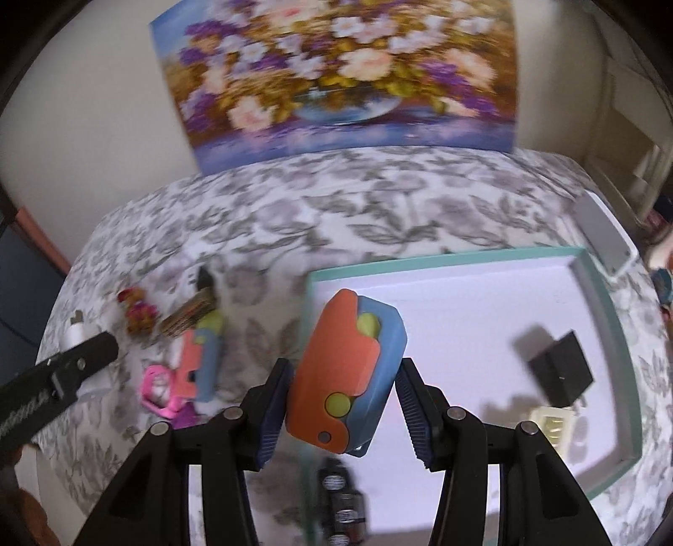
| the pink watch near (158,389) distance from the spot at (314,374) | 23 centimeters |
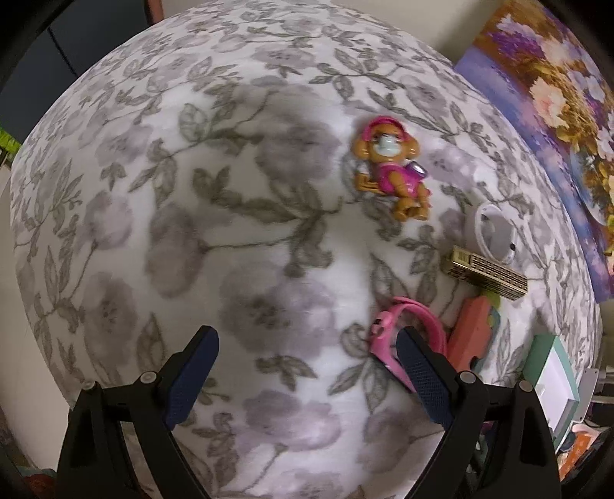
| the pink wristband near (383,342) distance from the spot at (118,367) | 19 centimeters |
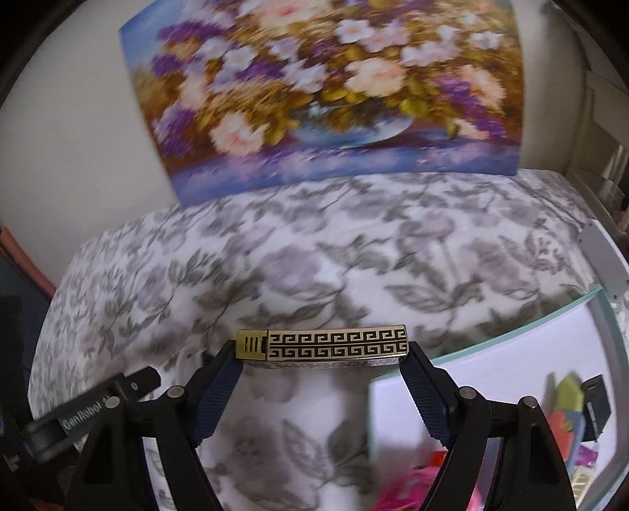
| the spot at (174,276) distance from the floral bedspread near (274,268) | 15 centimeters |
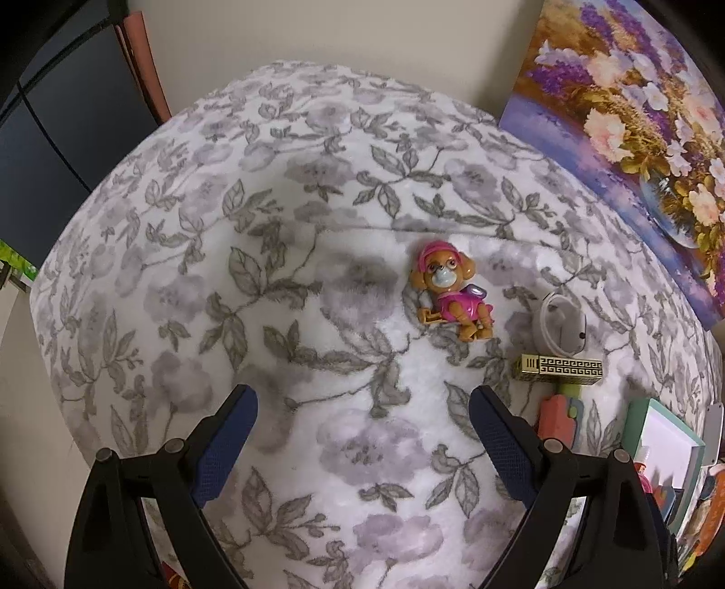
| the white round case near (562,324) distance from the floral cloth near (290,281) | 25 centimeters |
